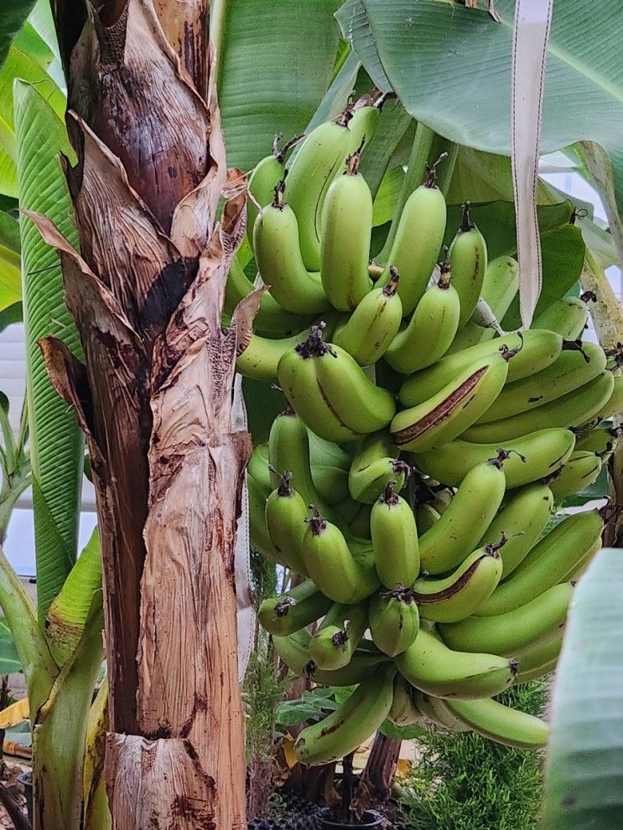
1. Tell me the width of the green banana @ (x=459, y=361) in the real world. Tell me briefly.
Close to 4.1 centimeters.
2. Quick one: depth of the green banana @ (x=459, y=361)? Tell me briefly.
Close to 104.7 centimeters.
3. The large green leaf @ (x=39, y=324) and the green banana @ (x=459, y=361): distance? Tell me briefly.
Straight line: 43.9 centimeters.
